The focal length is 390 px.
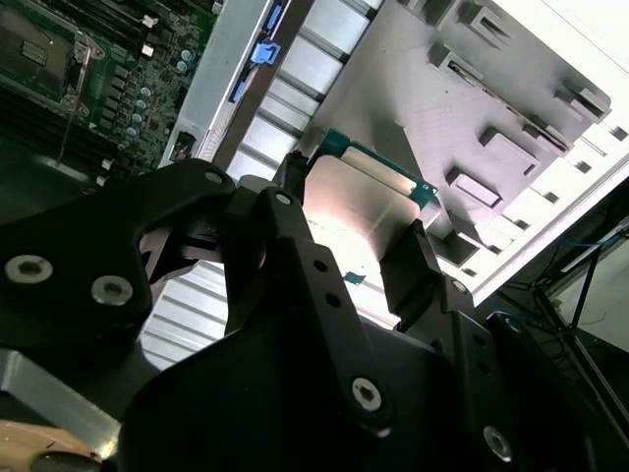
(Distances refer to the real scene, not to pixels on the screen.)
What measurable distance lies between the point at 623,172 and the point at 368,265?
14.30 inches

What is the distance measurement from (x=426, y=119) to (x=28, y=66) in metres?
0.34

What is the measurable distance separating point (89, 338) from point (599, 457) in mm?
102

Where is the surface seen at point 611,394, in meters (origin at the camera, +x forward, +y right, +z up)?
(1.053, 0.817, -0.442)

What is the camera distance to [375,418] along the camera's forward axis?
0.06m

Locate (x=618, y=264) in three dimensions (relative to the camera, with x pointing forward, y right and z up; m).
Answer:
(1.278, 1.015, -0.103)

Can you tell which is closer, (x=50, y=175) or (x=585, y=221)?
(x=50, y=175)

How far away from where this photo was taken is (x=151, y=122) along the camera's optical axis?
1.131ft

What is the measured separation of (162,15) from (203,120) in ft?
0.55

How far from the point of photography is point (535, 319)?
1419 millimetres

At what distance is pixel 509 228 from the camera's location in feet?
1.39

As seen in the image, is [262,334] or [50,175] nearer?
[262,334]

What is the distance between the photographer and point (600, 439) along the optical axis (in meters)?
0.09

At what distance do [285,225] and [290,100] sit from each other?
271 mm

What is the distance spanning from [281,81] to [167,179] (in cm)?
26.2

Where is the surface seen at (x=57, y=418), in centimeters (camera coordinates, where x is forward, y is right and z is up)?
(6.3, -4.2, -3.0)

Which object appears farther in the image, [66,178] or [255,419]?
[66,178]

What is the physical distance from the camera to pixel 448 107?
345mm

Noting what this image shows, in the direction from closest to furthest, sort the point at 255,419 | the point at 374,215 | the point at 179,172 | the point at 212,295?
the point at 255,419
the point at 179,172
the point at 374,215
the point at 212,295

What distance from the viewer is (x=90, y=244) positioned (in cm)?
7.5

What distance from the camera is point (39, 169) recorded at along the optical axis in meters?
0.33

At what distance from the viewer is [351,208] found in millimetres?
157

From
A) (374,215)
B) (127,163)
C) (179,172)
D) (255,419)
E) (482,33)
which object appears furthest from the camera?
(127,163)
